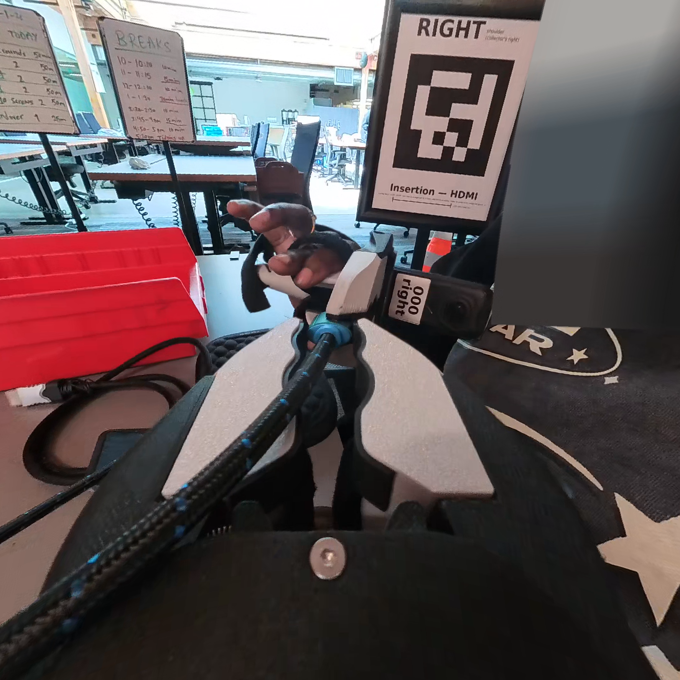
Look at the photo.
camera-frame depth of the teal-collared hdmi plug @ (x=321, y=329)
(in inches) It's about 4.9 in away.
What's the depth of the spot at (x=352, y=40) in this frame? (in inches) Close to 190.4 in.
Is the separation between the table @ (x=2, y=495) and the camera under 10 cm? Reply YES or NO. NO
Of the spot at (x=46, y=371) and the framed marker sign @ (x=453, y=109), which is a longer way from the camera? The framed marker sign @ (x=453, y=109) is the more distant one.
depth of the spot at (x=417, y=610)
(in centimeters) It's about 4.3 cm away.
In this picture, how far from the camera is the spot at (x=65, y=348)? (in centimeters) That's 29.8 cm.
